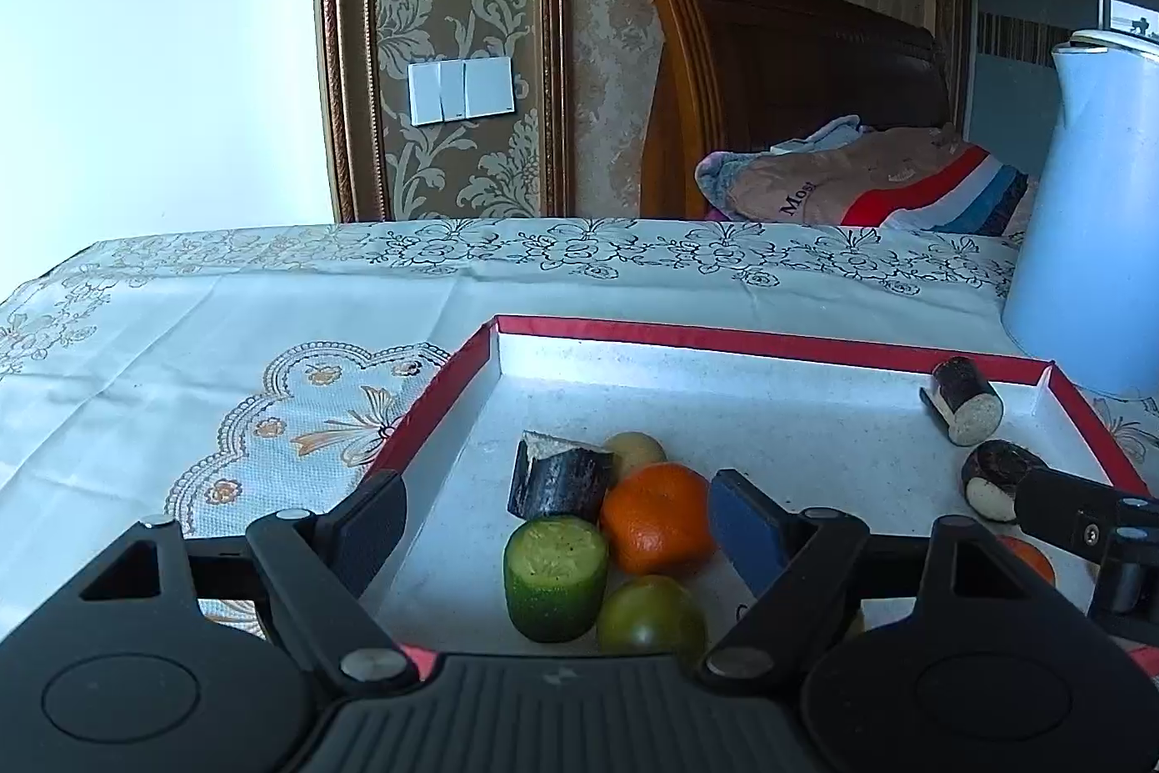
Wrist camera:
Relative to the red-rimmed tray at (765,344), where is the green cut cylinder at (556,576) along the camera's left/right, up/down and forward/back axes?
Left: 10.4 cm, then down: 6.7 cm, then back: 12.2 cm.
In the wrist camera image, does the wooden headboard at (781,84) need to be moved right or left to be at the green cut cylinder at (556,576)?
Left.
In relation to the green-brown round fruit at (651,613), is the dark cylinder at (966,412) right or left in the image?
Right.
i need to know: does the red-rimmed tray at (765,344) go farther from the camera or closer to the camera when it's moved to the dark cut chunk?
Closer.
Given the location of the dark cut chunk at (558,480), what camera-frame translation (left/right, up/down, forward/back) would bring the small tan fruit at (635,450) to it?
Left: 3.0 cm, then down: 0.4 cm, then back: 3.3 cm.
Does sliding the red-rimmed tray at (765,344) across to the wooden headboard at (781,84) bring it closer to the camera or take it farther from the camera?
Farther.
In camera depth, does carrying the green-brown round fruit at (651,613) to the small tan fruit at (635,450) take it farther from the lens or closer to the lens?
Farther.
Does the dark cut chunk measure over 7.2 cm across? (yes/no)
No.
